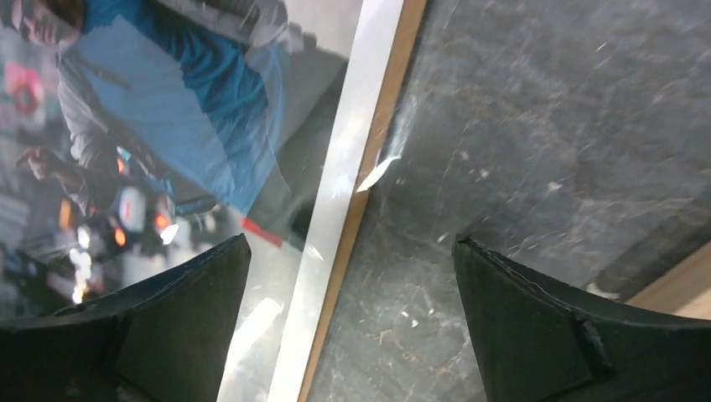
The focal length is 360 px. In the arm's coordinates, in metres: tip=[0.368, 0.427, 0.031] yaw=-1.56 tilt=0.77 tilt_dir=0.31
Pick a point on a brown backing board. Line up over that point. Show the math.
Brown backing board: pixel (406, 31)
Spot straight below the gripper: (360, 233)
Gap right in the picture ~ 0.020 m
Gap up in the picture ~ 0.084 m
Picture right, in the arm's axes = (cos(yaw), sin(yaw)) = (cos(-1.56), sin(-1.56)) = (0.011, -1.000)
Picture up, in the arm's axes = (-sin(yaw), cos(yaw)) = (1.000, 0.011)
Move = gap right * picture right + gap up * picture up = 0.020 * (0.011, -1.000) + 0.084 * (1.000, 0.011) = (0.084, -0.019) m
New position = tip + move = (0.368, 0.427) + (0.084, -0.019) = (0.452, 0.408) m
Distance to move = sqrt(0.084**2 + (-0.019)**2) = 0.086 m
Lined up before moving (within 0.02 m)? 0.086 >= 0.02, so no
